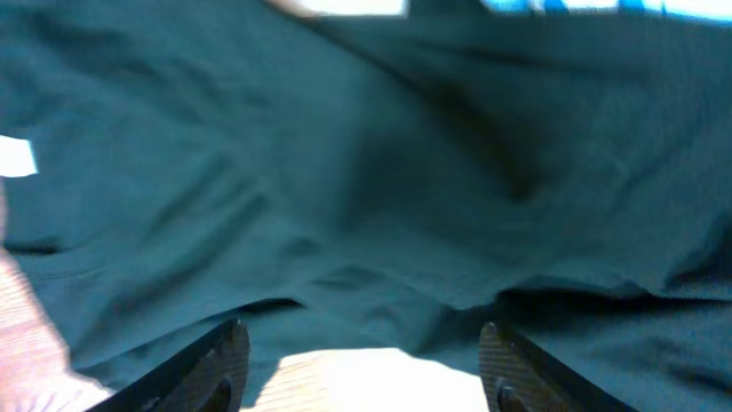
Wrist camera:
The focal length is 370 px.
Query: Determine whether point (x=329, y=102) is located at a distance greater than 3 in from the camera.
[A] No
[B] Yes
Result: [B] Yes
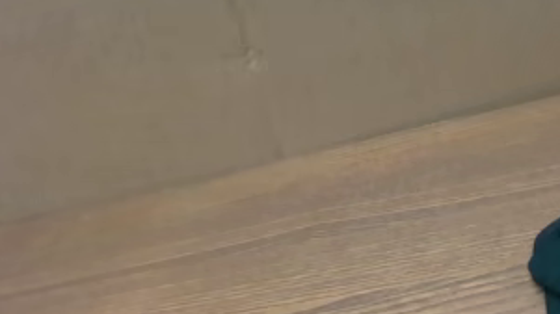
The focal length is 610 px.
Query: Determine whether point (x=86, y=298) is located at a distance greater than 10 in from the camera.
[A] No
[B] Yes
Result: [B] Yes
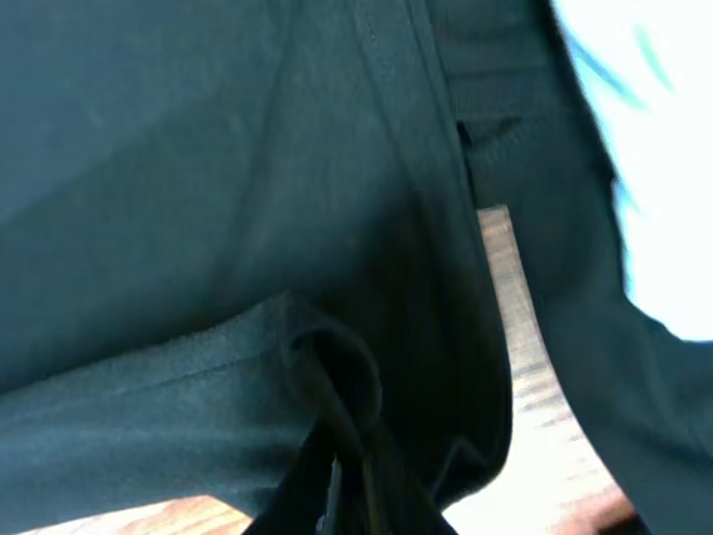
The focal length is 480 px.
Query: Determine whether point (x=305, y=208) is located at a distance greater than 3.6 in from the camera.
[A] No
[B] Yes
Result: [B] Yes
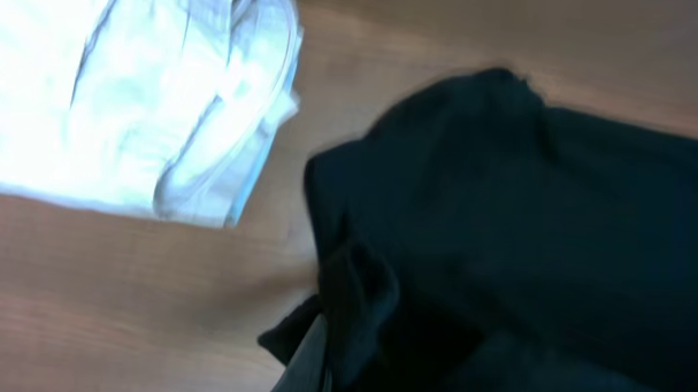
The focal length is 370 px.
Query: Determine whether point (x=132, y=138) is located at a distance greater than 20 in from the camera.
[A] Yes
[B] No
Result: [B] No
